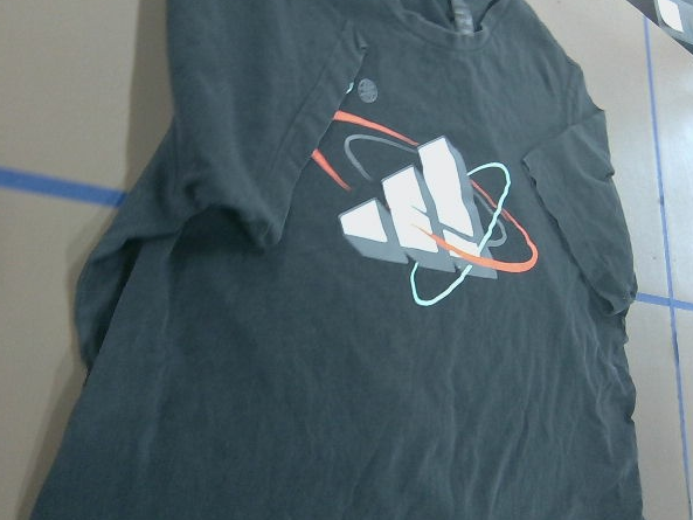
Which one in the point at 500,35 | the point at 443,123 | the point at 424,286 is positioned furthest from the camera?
the point at 500,35

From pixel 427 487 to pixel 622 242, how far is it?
1.100 feet

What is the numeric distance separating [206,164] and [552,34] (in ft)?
1.55

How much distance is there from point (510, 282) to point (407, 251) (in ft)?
0.40

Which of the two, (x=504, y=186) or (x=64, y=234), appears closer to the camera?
(x=64, y=234)

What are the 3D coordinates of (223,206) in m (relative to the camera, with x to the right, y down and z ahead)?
(-0.065, -0.028, 0.287)

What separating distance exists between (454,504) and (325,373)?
0.15 m

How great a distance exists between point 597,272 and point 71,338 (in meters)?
0.48

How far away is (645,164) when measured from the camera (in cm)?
68.7

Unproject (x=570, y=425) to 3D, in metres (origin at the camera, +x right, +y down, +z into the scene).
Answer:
(0.205, 0.152, 0.499)

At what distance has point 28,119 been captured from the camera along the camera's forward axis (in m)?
0.27

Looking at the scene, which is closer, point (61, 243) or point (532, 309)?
point (61, 243)

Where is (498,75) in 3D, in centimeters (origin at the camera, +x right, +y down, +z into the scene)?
(14.3, -17.4, 51.3)

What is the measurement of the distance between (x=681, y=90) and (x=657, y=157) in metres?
0.17

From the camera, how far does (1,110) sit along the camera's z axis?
26.0 centimetres

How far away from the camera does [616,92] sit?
26.18 inches

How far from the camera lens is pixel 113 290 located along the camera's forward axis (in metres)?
0.28

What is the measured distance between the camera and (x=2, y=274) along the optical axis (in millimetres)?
251

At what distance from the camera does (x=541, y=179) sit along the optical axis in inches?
20.66

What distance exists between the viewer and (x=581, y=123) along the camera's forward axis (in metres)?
0.58

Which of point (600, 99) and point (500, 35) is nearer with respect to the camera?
point (500, 35)

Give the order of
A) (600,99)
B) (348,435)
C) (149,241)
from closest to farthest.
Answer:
1. (149,241)
2. (348,435)
3. (600,99)

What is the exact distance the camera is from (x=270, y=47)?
1.183 feet
